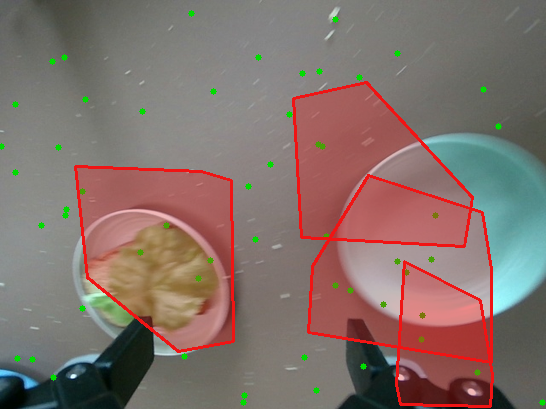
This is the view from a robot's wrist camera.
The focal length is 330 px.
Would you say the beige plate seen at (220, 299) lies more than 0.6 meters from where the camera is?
No.
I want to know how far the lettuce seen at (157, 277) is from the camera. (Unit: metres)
0.40 meters.
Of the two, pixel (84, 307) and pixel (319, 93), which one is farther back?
Pixel (84, 307).
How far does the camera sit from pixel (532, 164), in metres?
0.31 meters.
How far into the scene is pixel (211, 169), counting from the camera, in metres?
0.37 meters.
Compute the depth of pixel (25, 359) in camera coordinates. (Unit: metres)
0.51 meters.
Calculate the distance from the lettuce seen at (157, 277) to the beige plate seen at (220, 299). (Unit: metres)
0.08 meters.
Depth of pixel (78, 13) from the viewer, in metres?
0.35 meters.
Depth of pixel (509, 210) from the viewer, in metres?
0.32 meters.
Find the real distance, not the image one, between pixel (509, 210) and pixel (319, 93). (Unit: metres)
0.22 meters.
